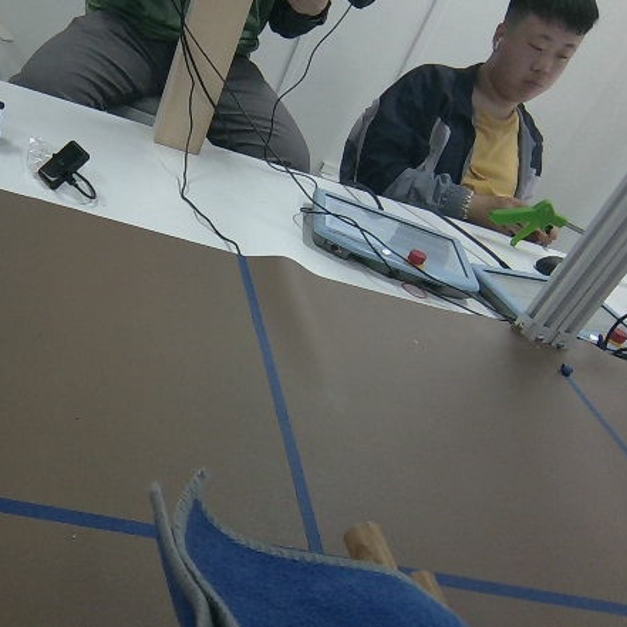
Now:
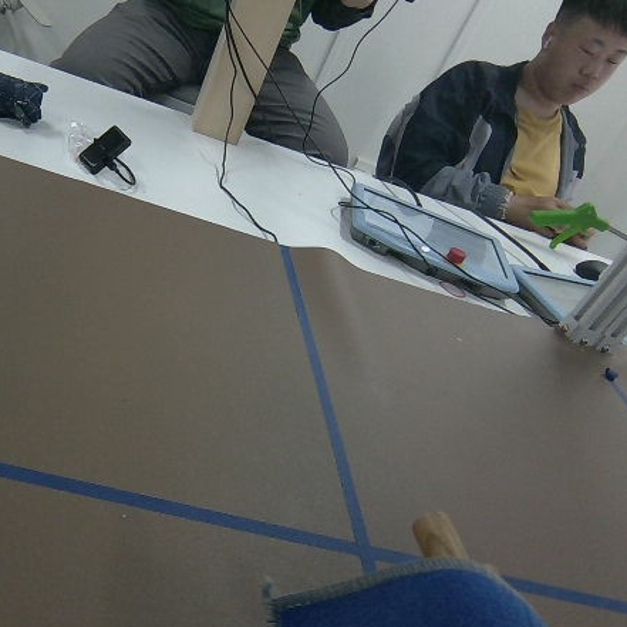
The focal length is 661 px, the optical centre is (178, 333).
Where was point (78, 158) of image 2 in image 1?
[37, 173]
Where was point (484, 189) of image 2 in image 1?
[445, 190]
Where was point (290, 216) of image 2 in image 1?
[252, 224]
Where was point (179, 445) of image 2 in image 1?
[132, 462]
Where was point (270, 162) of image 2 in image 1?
[232, 171]
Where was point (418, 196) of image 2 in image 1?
[380, 200]
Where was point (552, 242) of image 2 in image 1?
[512, 239]
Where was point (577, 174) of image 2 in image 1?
[536, 171]
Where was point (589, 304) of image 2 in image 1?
[543, 301]
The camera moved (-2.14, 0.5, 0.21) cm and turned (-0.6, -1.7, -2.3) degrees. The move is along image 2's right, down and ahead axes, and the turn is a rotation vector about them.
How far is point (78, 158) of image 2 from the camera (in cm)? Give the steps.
Match in image 1: (37, 173)
Lens distortion: small
Corrected for the turn = (37, 173) rotated by (0.6, 1.7, 2.3) degrees = (64, 161)
Disparity in x = 64 - 78 = -14 px
Pixels from centre = 64 - 178 = -114 px
Depth = (focal length * move right - pixels from centre * move ahead) / disparity = (661 * (-2.14) - (-114) * 0.21) / (-14) = (-1414.54 - (-23.94)) / (-14) = -1390.6 / (-14) = 99.3 cm
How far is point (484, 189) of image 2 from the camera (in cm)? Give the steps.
Match in image 1: (445, 190)
Lens distortion: small
Corrected for the turn = (445, 190) rotated by (0.6, 1.7, 2.3) degrees = (475, 192)
Disparity in x = 475 - 484 = -9 px, too small to triangulate
Depth by eye ≈ 152.6 cm
